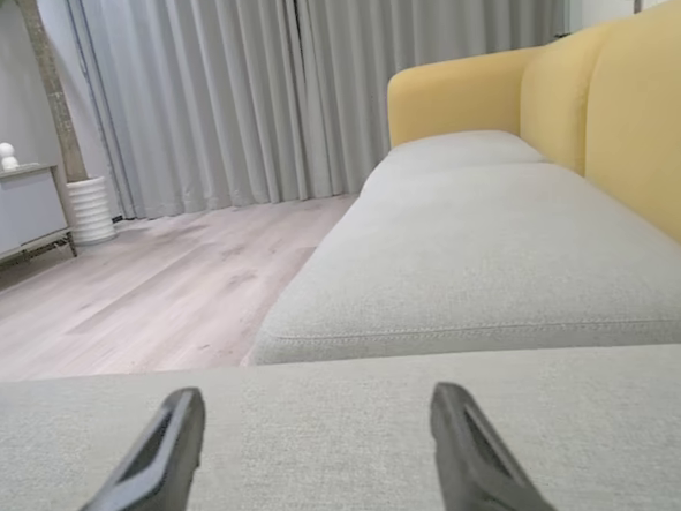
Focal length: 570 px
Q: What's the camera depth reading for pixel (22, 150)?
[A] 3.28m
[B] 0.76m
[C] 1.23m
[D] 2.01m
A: [A] 3.28m
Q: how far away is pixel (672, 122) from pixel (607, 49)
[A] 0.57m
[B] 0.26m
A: [A] 0.57m
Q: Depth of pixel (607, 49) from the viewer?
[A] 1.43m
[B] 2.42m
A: [A] 1.43m
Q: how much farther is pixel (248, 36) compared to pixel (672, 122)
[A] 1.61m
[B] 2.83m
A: [B] 2.83m
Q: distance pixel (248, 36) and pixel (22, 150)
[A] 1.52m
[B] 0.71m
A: [A] 1.52m
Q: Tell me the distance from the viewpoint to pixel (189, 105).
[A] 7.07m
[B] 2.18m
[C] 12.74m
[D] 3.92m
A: [D] 3.92m
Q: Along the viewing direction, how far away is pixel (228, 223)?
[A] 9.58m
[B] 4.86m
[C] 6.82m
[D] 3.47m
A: [D] 3.47m
